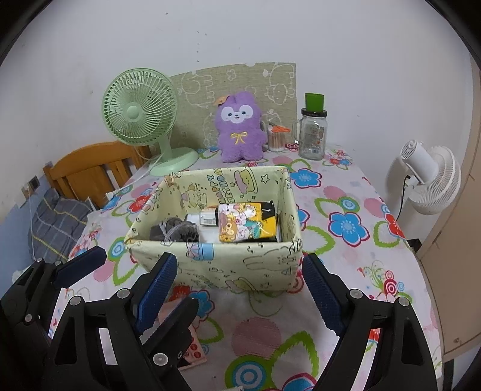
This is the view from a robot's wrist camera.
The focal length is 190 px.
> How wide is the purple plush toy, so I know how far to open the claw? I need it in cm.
roughly 12.1cm
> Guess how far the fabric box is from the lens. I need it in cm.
roughly 17.8cm
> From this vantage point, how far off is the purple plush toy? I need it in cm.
roughly 47.2cm
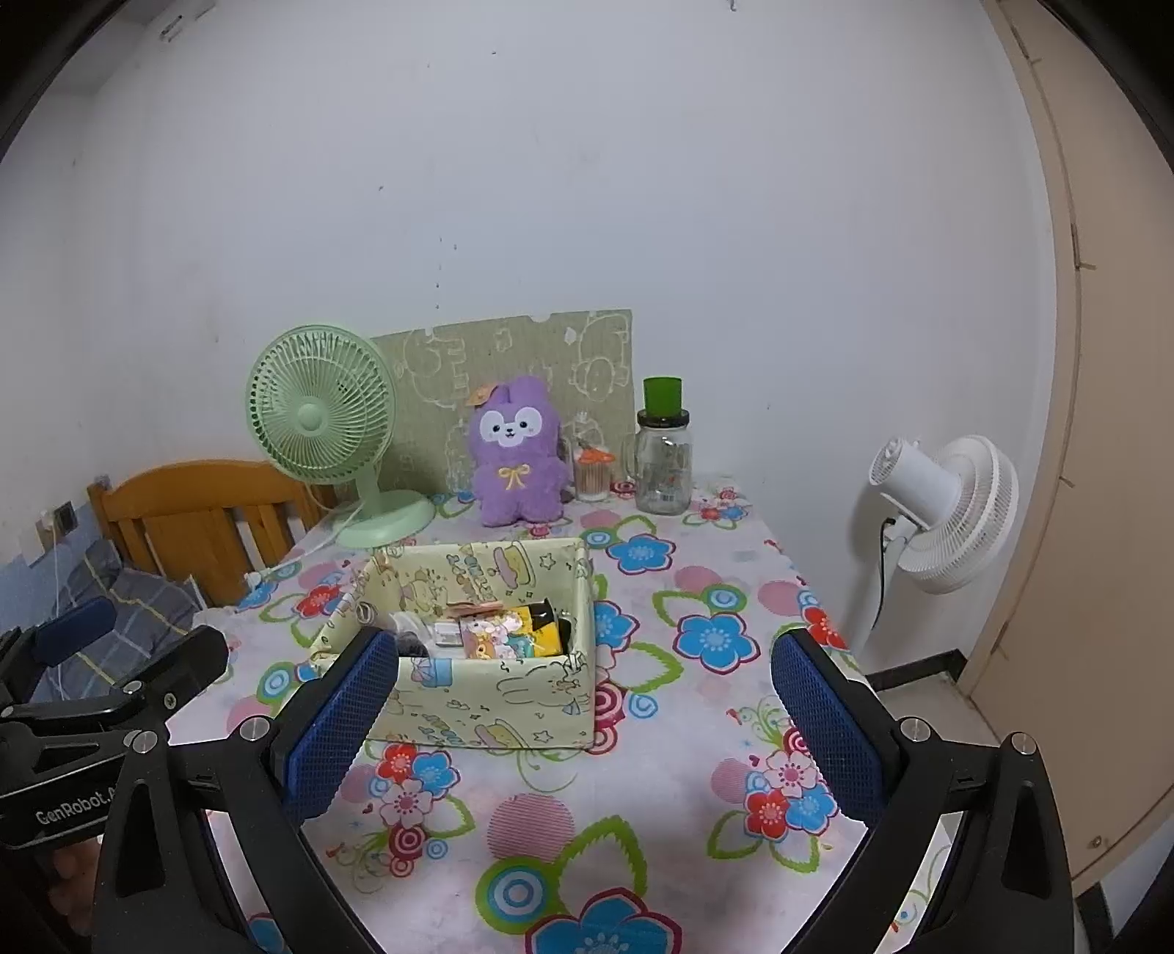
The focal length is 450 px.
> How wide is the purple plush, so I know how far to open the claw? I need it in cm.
roughly 12.3cm
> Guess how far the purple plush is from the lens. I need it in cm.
roughly 61.5cm
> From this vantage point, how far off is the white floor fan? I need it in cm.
roughly 55.0cm
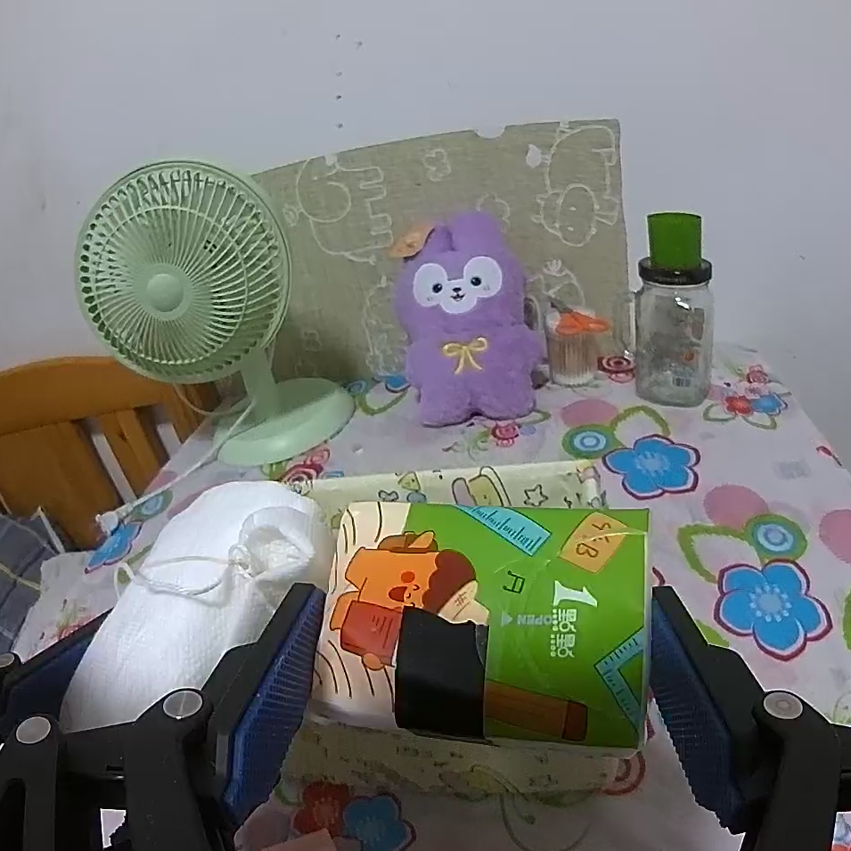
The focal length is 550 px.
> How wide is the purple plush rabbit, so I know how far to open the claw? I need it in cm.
roughly 12.2cm
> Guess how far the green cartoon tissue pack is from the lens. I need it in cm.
roughly 10.2cm
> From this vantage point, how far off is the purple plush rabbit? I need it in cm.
roughly 52.1cm
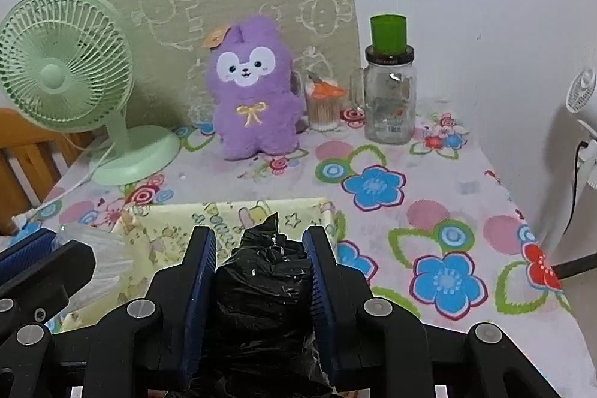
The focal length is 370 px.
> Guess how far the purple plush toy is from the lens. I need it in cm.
roughly 53.7cm
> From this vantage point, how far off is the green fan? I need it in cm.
roughly 41.4cm
